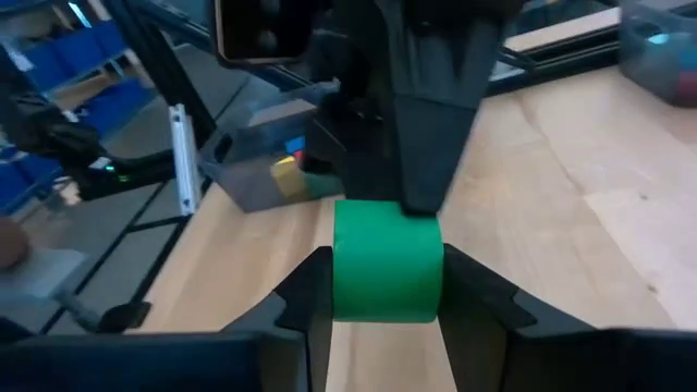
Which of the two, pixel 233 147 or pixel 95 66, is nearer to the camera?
pixel 233 147

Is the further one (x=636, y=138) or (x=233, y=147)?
(x=233, y=147)

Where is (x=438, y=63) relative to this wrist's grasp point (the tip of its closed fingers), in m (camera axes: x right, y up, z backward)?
(0.018, 0.062, -0.003)

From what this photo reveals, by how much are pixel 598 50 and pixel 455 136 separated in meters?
0.443

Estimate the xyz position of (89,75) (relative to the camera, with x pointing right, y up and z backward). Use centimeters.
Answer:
(-257.8, 121.8, -347.3)

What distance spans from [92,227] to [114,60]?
2.110 meters

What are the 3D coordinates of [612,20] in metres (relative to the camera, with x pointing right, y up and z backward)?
(0.356, 0.241, -0.474)

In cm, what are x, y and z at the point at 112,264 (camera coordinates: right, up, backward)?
(-138.6, -38.5, -205.0)

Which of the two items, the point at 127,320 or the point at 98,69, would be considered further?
the point at 98,69

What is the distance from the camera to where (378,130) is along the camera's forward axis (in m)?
0.169

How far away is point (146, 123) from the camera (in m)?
3.468

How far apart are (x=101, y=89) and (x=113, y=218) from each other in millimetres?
1844

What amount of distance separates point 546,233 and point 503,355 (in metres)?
0.239

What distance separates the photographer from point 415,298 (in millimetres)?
94

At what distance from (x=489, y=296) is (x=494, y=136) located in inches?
13.92

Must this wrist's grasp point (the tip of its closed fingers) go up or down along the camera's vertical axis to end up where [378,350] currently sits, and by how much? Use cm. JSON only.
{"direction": "down", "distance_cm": 8.5}

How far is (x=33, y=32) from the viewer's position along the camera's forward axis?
9.983 feet

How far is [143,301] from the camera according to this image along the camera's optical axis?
35.2cm

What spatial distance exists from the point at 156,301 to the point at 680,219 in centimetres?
44.5

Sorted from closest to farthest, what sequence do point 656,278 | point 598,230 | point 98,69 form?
point 656,278 < point 598,230 < point 98,69

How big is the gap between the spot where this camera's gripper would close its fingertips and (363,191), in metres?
0.045

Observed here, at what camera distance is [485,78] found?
4.48 inches

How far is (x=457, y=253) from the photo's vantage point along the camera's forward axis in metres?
0.097

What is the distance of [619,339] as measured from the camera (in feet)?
0.129

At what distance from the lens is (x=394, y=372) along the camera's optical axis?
22.4 centimetres

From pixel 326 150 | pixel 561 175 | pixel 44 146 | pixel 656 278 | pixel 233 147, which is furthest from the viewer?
pixel 44 146

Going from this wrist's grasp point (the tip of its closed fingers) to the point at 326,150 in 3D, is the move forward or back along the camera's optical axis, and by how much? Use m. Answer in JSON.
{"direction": "forward", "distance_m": 0.063}
